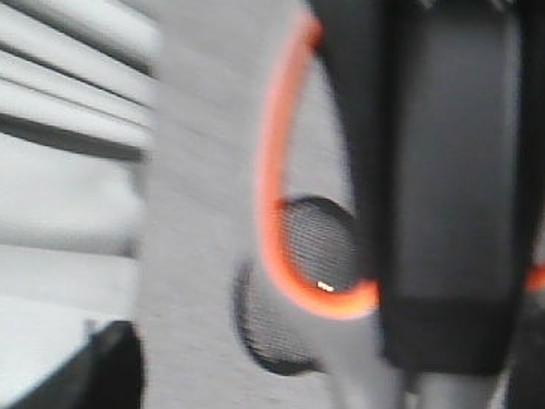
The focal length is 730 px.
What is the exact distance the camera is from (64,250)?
658 mm

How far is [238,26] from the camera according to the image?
65.7 cm

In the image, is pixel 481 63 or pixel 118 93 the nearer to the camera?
pixel 481 63

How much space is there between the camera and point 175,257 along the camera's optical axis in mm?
614

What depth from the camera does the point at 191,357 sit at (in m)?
0.558

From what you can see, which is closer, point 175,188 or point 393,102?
point 393,102

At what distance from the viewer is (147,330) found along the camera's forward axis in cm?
61.1

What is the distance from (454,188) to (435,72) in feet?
0.066

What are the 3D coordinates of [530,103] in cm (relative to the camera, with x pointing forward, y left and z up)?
(11.6, -4.2, 1.6)

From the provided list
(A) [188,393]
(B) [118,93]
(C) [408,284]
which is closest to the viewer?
(C) [408,284]

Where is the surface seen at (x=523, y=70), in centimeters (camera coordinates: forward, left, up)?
(11.5, -4.0, 2.1)

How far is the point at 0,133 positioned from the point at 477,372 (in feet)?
1.874

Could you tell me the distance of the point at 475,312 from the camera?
128 mm

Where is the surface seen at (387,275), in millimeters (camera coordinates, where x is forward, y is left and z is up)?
(131, -21, -13)

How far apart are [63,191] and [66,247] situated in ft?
0.161

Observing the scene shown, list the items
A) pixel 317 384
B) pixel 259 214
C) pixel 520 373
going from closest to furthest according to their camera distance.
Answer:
pixel 520 373 < pixel 259 214 < pixel 317 384

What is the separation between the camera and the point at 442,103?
0.399 feet

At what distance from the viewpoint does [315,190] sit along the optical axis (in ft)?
1.688

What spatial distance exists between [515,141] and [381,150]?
23 mm

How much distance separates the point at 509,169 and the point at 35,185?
1.910ft

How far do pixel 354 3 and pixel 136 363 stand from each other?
0.067 meters

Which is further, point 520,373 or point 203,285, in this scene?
point 203,285

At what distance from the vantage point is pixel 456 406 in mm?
139
